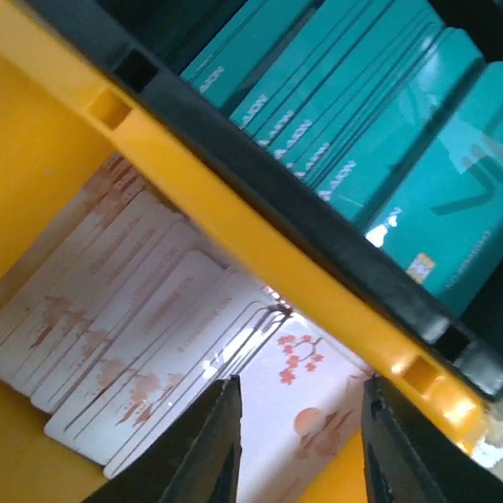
Operator: Estimate the left/right move needed to align the gripper with the card at 82,346.
a: right: 8.1cm
b: left: 8.1cm
Robot: b
Operator: Can you tell how far the card at 82,346 is from the camera?
a: 23.1cm
b: 35.2cm
c: 53.8cm
d: 15.1cm
Robot: d
